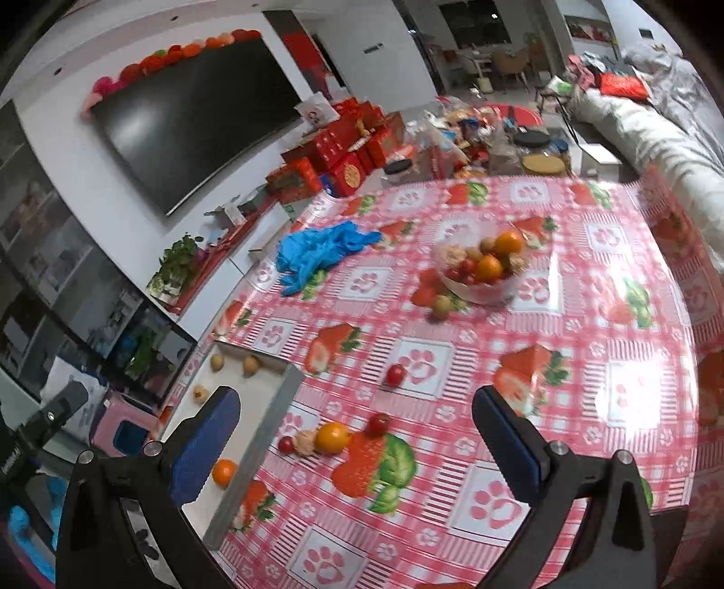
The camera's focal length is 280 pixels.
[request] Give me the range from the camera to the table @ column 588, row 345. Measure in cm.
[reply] 22 cm or so.
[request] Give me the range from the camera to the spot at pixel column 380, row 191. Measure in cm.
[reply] 62 cm or so.
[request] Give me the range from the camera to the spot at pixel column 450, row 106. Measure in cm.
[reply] 90 cm or so.
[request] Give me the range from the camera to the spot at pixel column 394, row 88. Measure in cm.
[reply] 332 cm or so.
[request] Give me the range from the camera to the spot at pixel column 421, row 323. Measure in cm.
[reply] 34 cm or so.
